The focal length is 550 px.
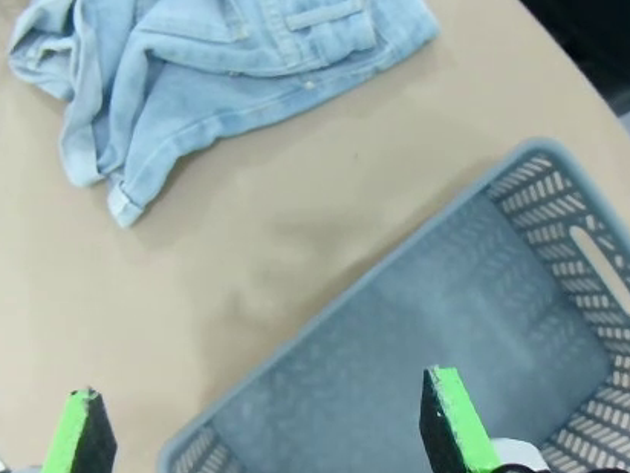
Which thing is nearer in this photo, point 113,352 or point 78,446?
point 78,446

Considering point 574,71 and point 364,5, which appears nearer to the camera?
point 364,5

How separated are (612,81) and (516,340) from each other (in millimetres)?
359

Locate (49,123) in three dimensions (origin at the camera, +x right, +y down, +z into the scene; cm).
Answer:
(-22.1, -9.4, 41.9)

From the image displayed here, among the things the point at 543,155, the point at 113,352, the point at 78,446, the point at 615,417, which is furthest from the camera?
the point at 113,352

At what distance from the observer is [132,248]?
41.4 centimetres

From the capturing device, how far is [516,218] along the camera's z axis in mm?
406

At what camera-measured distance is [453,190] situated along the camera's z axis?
16.64 inches

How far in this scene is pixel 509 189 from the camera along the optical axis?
381mm

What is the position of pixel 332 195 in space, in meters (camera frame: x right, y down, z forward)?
(0.013, -0.031, 0.420)

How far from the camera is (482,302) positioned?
41.4cm

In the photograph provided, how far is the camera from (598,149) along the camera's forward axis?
1.412ft

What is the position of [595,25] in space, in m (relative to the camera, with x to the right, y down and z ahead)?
(0.288, -0.225, 0.500)

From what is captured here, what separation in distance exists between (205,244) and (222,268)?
0.074ft

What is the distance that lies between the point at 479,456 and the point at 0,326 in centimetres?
42.4

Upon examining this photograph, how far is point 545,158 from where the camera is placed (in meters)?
0.31

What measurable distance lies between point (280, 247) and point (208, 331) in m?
0.08

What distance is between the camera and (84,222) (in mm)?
414

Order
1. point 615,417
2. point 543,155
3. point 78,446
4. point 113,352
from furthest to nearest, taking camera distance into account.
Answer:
point 113,352, point 615,417, point 543,155, point 78,446

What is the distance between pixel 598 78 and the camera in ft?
1.90

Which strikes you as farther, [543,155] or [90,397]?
[543,155]

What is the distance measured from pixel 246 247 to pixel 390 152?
132mm

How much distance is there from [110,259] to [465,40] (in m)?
0.34
